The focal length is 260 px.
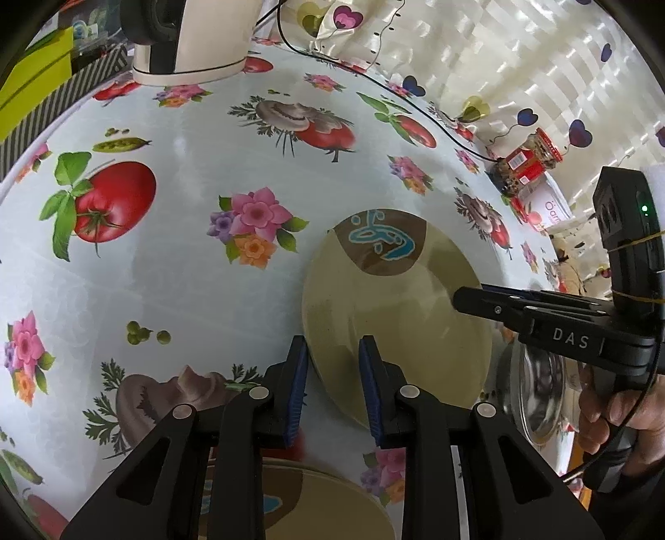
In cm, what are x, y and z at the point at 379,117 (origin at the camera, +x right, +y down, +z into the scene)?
(6.0, -20.0, 26.7)

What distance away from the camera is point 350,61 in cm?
31.6

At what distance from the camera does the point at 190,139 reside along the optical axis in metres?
0.152

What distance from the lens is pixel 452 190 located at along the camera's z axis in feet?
0.852

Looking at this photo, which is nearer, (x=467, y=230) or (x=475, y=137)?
(x=467, y=230)

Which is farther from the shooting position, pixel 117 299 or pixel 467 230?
pixel 467 230

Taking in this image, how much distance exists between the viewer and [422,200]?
0.732 feet

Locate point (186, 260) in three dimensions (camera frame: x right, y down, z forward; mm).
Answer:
(-79, -10, 124)

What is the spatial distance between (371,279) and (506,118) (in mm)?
442

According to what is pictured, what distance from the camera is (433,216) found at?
8.69 inches

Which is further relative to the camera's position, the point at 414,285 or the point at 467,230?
the point at 467,230

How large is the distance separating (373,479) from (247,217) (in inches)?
6.95

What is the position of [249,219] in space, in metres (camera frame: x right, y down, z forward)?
(-0.049, -0.036, 0.147)

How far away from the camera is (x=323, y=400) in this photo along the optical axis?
0.126m

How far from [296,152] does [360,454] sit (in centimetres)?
21.5

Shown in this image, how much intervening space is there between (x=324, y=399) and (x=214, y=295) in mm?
80

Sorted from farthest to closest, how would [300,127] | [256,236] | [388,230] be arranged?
1. [300,127]
2. [388,230]
3. [256,236]

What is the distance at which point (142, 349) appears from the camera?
0.324 feet

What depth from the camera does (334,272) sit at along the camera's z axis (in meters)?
0.142

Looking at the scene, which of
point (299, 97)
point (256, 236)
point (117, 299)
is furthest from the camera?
point (299, 97)

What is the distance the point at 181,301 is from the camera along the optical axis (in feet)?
0.379

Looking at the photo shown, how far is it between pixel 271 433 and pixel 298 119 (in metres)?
0.239

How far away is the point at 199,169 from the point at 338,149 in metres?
0.120
